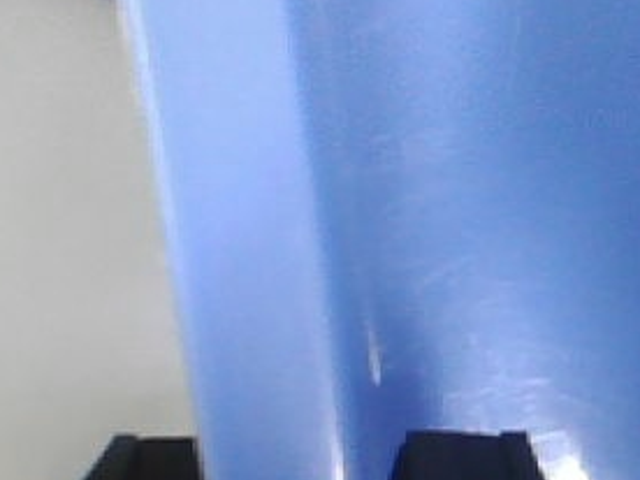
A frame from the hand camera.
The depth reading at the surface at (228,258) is 10.0 centimetres.
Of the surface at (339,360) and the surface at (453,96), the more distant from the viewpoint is the surface at (453,96).
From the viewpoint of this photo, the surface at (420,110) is 13.8 centimetres away.
